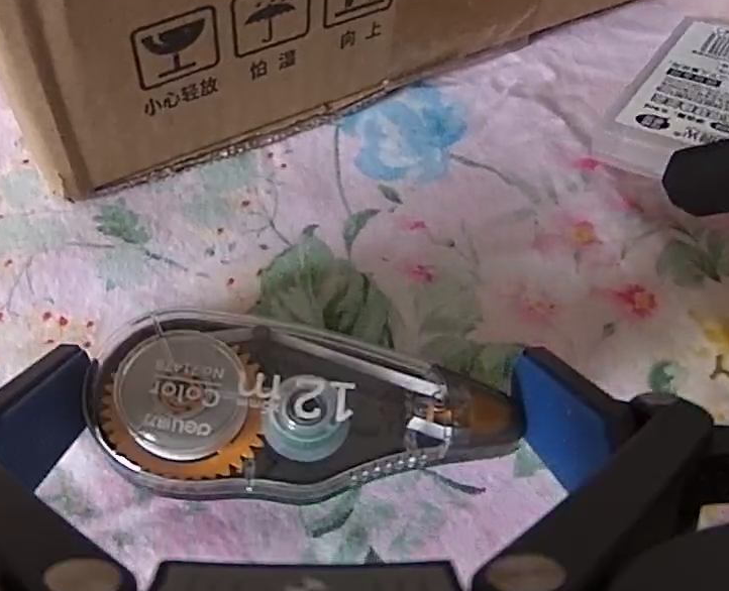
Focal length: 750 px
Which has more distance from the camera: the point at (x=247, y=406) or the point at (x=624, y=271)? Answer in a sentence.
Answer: It would be the point at (x=624, y=271).
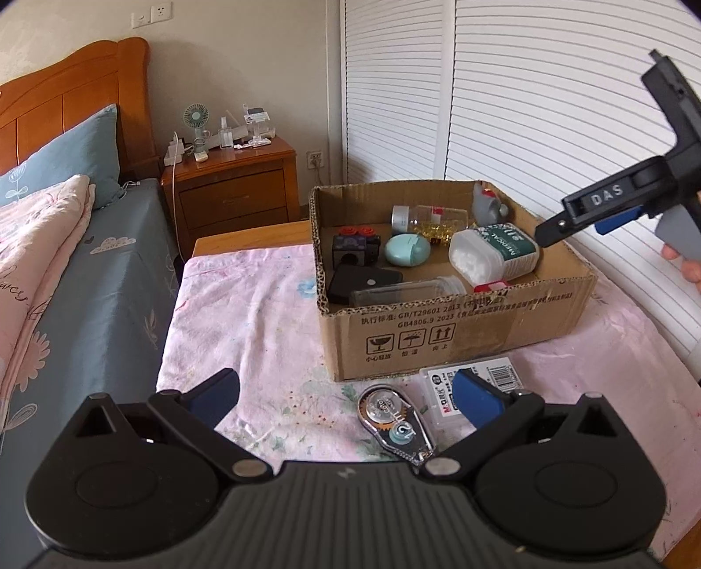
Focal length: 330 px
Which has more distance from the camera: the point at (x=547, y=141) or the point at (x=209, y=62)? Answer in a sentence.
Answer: It would be the point at (x=209, y=62).
